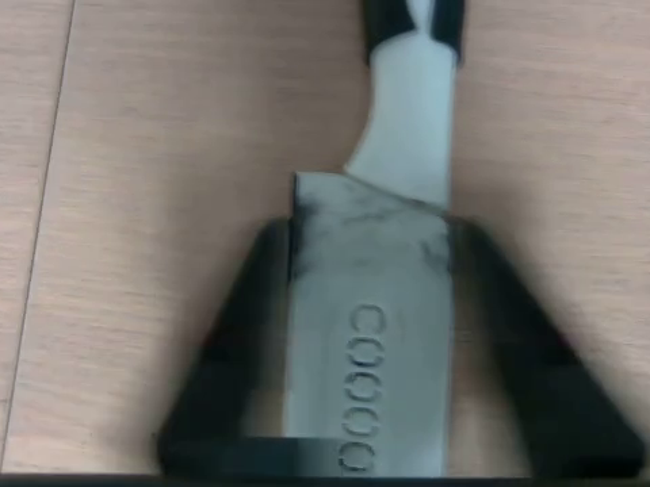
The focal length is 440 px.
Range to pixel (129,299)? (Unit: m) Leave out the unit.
0.134
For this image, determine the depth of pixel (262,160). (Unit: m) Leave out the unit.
0.139
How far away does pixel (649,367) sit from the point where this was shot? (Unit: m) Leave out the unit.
0.125
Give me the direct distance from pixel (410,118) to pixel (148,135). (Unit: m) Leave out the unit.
0.082
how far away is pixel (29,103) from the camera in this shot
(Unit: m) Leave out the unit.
0.145
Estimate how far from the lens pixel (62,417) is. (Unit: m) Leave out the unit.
0.130
